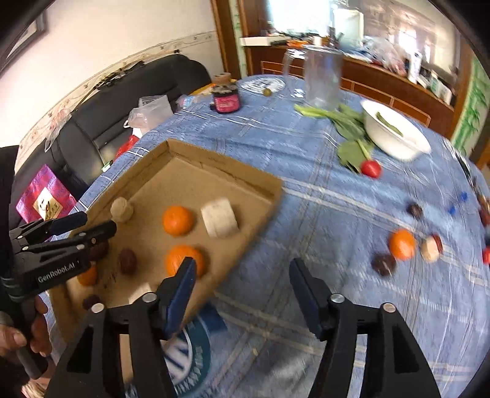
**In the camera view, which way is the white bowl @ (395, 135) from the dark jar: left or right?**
right

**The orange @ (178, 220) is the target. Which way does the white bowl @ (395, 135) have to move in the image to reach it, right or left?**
left

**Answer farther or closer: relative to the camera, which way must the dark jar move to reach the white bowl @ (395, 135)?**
closer

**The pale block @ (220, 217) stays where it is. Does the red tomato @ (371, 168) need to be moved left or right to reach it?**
left

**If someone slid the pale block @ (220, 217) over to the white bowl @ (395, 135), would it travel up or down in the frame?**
up

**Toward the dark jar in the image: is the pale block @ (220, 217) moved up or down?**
up

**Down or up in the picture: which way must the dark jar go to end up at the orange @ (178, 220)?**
down

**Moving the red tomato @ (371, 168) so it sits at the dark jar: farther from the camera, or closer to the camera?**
farther

